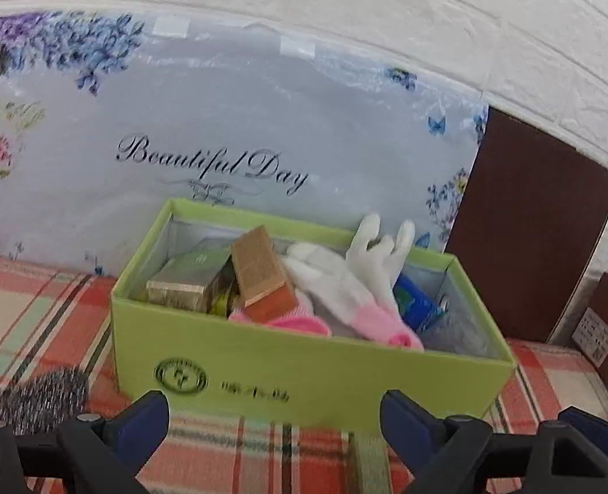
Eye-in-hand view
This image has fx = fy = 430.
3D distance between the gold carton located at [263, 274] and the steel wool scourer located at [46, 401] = 6.4 inches
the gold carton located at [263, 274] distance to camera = 11.3 inches
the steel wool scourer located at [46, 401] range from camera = 8.2 inches
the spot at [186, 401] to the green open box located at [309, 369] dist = 3.6 inches
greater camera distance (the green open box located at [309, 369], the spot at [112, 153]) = the spot at [112, 153]
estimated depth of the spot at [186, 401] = 10.9 inches
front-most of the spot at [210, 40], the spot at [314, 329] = the spot at [314, 329]
